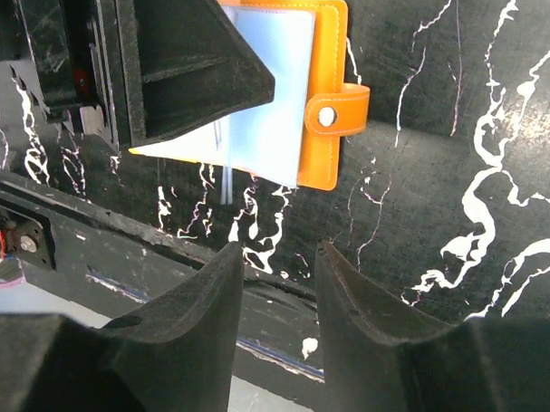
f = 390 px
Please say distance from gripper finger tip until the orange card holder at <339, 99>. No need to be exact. 8 cm.
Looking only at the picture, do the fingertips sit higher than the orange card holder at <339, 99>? No.
